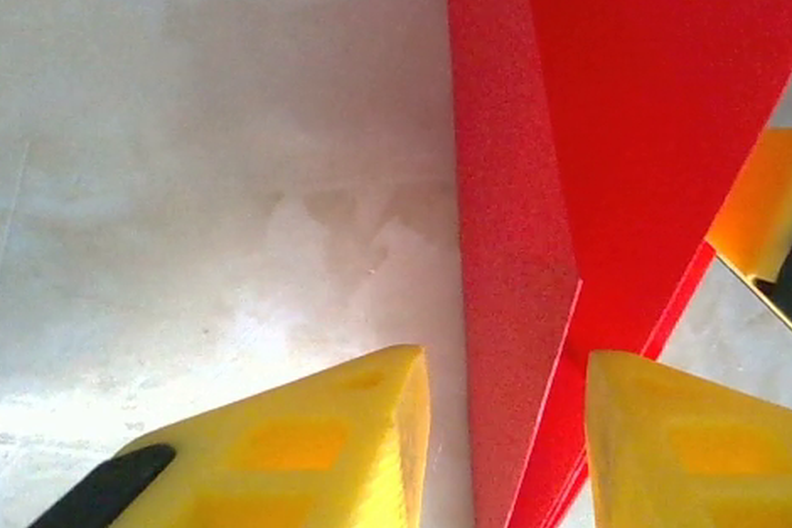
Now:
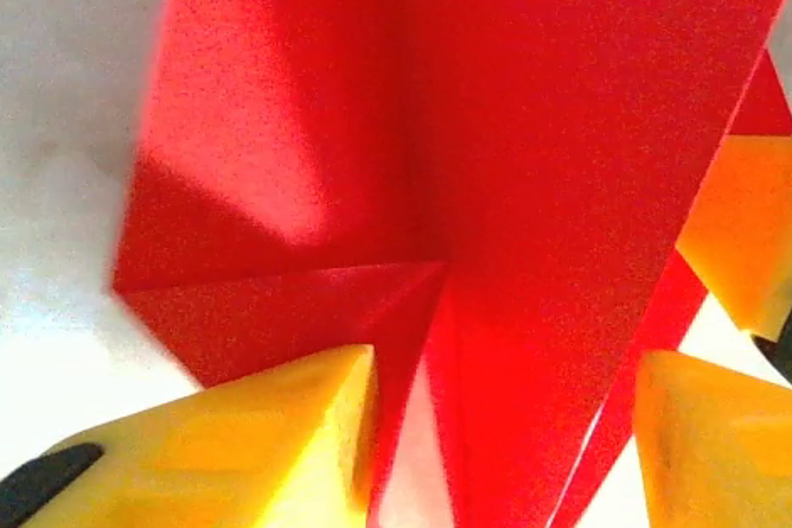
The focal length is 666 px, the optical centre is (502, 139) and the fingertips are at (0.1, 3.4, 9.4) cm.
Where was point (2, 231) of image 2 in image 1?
[237, 264]
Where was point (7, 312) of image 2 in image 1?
[234, 328]
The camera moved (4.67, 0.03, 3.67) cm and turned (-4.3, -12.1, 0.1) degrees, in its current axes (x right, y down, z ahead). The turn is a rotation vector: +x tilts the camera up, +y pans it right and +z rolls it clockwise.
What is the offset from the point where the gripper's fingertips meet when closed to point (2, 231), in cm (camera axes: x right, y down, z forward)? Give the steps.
Match in image 1: (237, 264)
Lens distortion: small
Corrected for the turn = (237, 264) rotated by (4.3, 12.1, -0.1) degrees = (392, 207)
Shift in x = 392 − 2 = 390 px
Pixels from centre = 392 − 502 = -110 px
Depth = (focal length × move right − pixels from centre × move ahead) / shift = (666 × 4.67 − (-110) × 3.67) / 390 = (3110.22 − (-403.7)) / 390 = 3513.92 / 390 = 9.0 cm
Right of the camera ≈ -6.9 cm
Down from the camera ≈ 1.3 cm
From the fingertips = (right, down, depth) − fingertips = (-6.9, 1.3, 9.0) − (0.1, 3.4, 9.4) = (-7.0, -2.1, -0.4) cm
Between the fingers? no
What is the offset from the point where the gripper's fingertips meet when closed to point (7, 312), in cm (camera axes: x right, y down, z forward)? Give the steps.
Match in image 1: (234, 328)
Lens distortion: small
Corrected for the turn = (234, 328) rotated by (4.3, 12.1, -0.1) degrees = (390, 266)
Shift in x = 390 − 7 = 383 px
Pixels from centre = 390 − 502 = -112 px
Depth = (focal length × move right − pixels from centre × move ahead) / shift = (666 × 4.67 − (-112) × 3.67) / 383 = (3110.22 − (-411.04)) / 383 = 3521.26 / 383 = 9.2 cm
Right of the camera = (x − centre x) × depth / focal length = (7 − 502) × 9.2 / 666 = -6.8 cm
Down from the camera = (y − centre y) × depth / focal length = (312 − 139) × 9.2 / 666 = 2.4 cm
From the fingertips = (right, down, depth) − fingertips = (-6.8, 2.4, 9.2) − (0.1, 3.4, 9.4) = (-6.9, -1.0, -0.2) cm
Between the fingers? no
